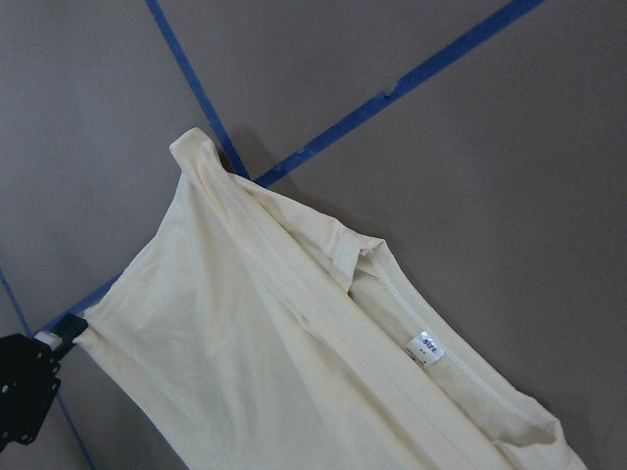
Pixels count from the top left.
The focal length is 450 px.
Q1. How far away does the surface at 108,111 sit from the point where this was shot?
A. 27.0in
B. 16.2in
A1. B

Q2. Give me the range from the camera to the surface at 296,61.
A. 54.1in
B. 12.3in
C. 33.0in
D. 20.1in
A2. B

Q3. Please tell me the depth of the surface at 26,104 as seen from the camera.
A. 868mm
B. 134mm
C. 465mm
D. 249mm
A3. C

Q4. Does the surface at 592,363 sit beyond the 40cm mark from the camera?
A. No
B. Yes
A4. A

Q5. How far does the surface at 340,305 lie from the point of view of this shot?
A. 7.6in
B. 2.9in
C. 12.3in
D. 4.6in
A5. C

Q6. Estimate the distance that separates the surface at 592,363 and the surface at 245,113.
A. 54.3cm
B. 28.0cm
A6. B

